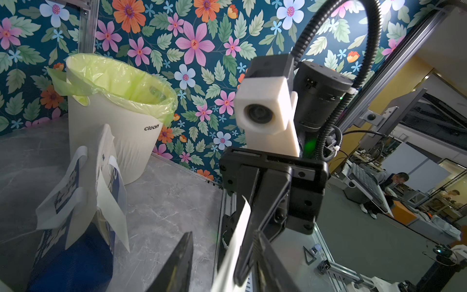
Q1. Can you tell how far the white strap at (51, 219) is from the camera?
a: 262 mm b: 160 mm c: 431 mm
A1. a

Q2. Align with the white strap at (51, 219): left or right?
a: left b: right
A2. a

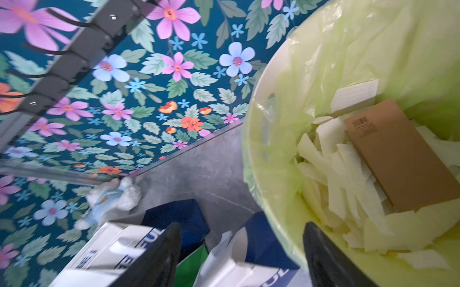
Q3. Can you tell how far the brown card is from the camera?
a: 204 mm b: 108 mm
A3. a

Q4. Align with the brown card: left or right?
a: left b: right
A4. b

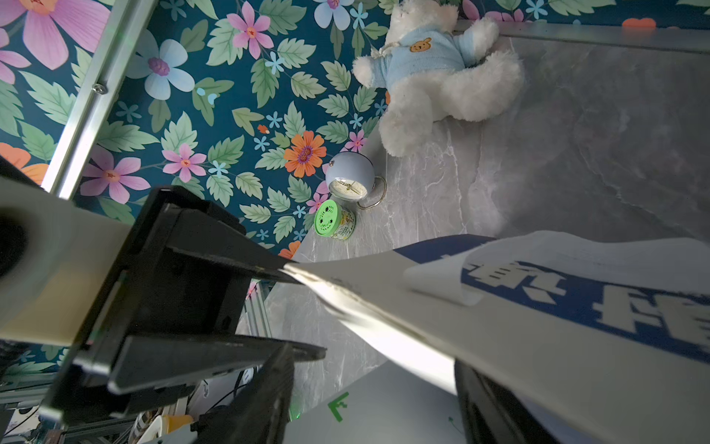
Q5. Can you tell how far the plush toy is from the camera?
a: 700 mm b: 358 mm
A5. b

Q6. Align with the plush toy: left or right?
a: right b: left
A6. a

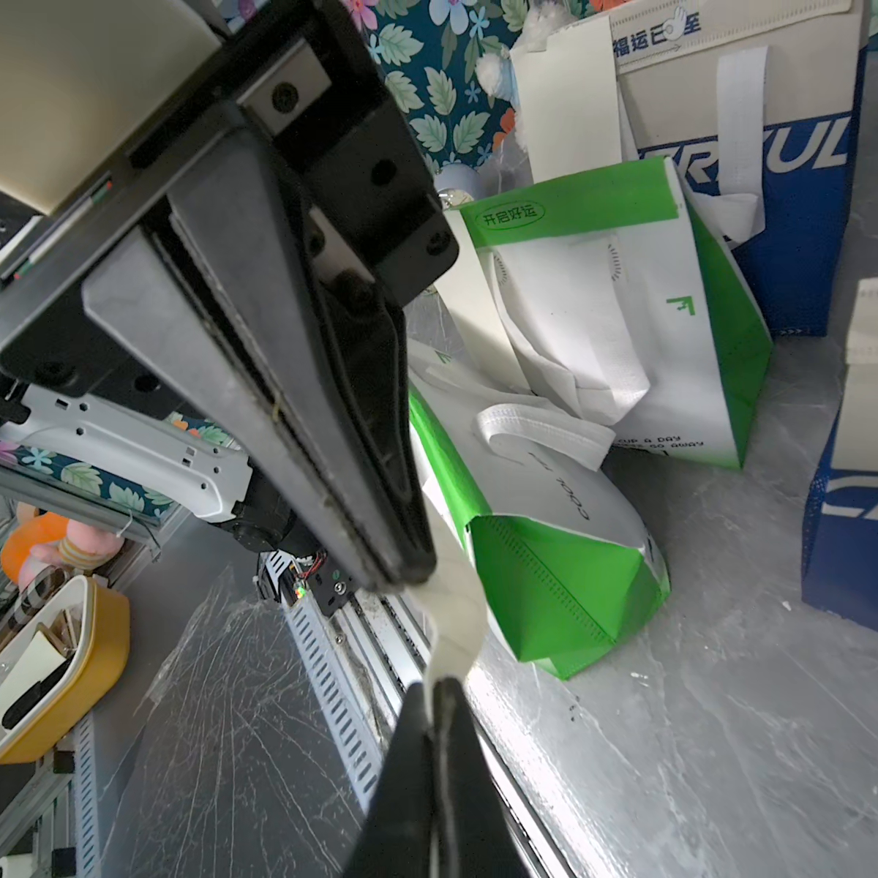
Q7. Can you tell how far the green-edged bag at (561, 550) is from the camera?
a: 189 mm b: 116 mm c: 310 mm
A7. c

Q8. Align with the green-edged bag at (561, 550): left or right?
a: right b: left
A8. a

